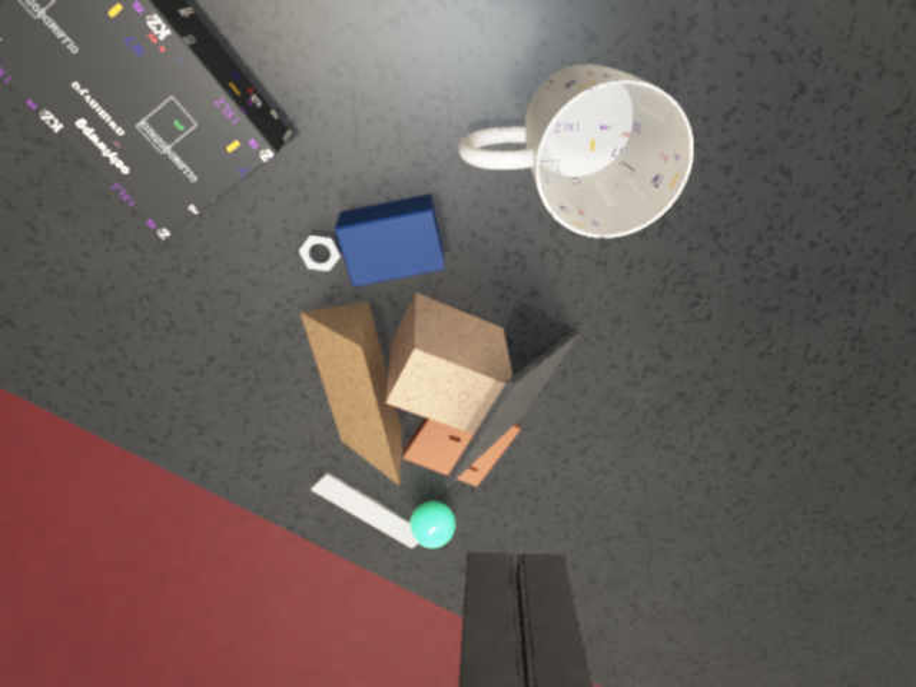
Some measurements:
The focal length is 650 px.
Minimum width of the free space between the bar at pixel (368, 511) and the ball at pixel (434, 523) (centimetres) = 1.2
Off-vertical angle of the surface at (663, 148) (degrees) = 3
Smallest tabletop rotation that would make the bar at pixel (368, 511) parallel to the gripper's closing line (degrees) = 42
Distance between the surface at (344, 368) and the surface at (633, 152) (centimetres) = 26.0
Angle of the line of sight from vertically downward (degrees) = 32
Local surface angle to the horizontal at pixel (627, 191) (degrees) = 86
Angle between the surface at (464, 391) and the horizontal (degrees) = 0
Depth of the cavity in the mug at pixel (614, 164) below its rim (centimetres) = 9.6
